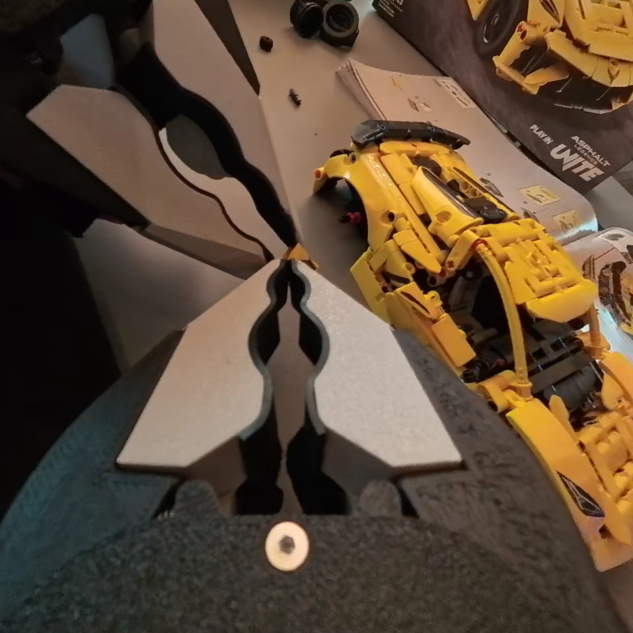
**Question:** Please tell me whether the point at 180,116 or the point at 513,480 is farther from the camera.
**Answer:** the point at 180,116

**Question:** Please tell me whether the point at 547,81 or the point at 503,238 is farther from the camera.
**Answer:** the point at 547,81

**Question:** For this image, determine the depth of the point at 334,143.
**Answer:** 11.7 in

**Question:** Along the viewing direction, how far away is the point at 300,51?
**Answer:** 13.9 in

